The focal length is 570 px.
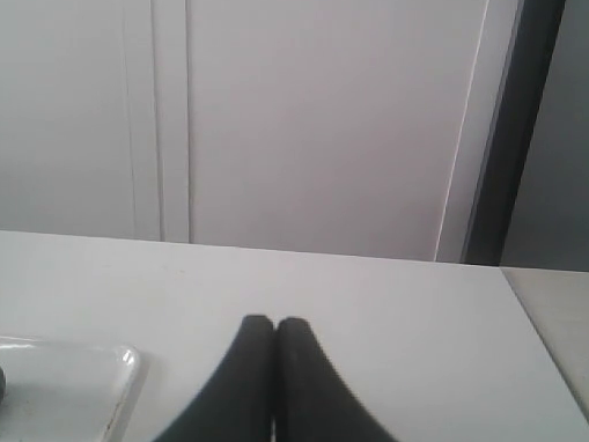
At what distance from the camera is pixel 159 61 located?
1.06 metres

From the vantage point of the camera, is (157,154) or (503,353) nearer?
(503,353)

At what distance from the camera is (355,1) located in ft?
3.30

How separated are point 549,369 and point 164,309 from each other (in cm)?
41.3

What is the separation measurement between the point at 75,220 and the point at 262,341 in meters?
1.23

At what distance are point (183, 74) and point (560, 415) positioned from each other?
833 mm

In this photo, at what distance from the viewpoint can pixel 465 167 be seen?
44.26 inches

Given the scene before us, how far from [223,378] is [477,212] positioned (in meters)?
1.10

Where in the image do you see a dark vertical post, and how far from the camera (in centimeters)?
(507, 107), 103.4 centimeters

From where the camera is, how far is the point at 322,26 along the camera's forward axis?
1.03 metres

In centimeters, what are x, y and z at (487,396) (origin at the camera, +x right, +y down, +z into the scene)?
(18.4, 16.7, 55.8)

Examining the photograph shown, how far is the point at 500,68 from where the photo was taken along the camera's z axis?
103.4 cm

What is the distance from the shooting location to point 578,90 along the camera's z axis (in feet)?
3.25

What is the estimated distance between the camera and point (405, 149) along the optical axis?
1.12m

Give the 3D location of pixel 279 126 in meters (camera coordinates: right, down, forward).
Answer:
(-0.030, -0.186, 1.121)

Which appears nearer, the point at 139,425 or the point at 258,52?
the point at 139,425

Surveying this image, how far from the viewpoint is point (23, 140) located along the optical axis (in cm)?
116.1

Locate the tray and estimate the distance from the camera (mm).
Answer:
[80, 418], 496 mm

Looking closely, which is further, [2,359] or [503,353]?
[503,353]
